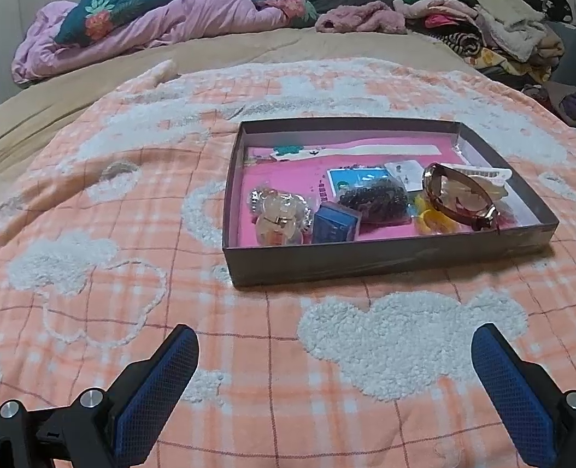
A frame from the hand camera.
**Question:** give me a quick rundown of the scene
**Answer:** A shallow dark box with a pink inside sits on a peach blanket with white cloud shapes, holding a mix of small items including a dark blue block and a brown ring-shaped thing. Crumpled fabric and clothes are piled along the back. Two dark gripper fingers with blue inner faces show at the bottom corners.

**Question:** From the camera's point of view, how much farther is the shallow grey tray @ (x=388, y=261) than the orange plaid blanket @ (x=279, y=381)? Reply in plain English.
**Answer:** Estimated 4.9 cm.

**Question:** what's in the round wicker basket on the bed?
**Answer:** It's a rectangular dark box, not a round basket.

**Question:** Which of the spot at pixel (x=311, y=102) and the small blue box @ (x=336, y=225) is at the greater distance from the camera? Reply in plain English.
**Answer:** The spot at pixel (x=311, y=102) is the more distant one.

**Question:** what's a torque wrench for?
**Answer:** It tightens a bolt or nut to a set torque so it isn't over- or under-tightened.

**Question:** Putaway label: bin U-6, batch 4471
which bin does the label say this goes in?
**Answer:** The label says bin U-6.

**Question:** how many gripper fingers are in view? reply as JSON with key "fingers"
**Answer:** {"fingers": 2}

**Question:** Estimate, in the real 3D scene, the distance from the small blue box @ (x=336, y=225) to the orange plaid blanket @ (x=279, y=381). Reply in plain English.
**Answer:** It comes to 11.5 cm.

